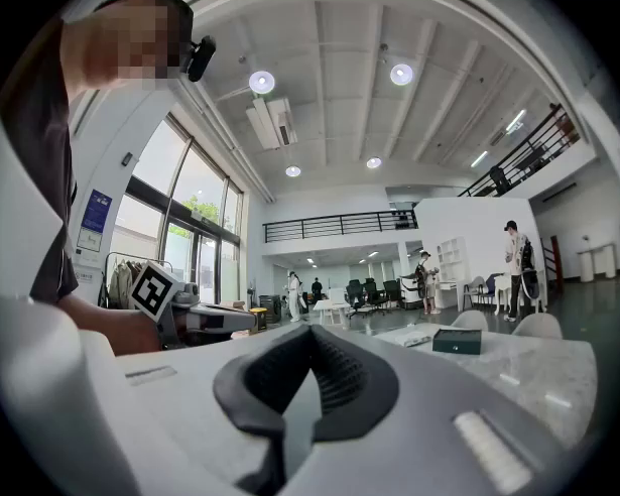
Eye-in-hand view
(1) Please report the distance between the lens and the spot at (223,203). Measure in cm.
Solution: 400cm
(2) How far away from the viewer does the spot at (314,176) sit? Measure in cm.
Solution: 641cm
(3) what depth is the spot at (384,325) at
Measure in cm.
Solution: 326cm
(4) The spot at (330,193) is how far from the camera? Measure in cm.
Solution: 623cm
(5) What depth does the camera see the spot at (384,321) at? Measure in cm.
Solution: 353cm
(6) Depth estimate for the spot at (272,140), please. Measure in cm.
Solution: 397cm
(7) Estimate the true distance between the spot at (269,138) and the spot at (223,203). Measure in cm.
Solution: 236cm
